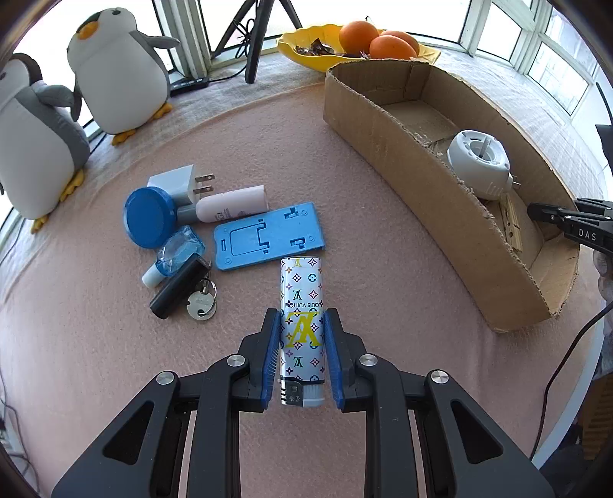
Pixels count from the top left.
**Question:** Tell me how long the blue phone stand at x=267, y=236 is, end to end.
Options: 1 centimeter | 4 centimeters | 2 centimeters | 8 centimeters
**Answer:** 8 centimeters

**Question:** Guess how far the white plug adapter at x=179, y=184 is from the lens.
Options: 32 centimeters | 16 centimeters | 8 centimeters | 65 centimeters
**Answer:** 16 centimeters

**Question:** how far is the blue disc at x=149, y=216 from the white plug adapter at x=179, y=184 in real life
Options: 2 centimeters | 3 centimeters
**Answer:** 3 centimeters

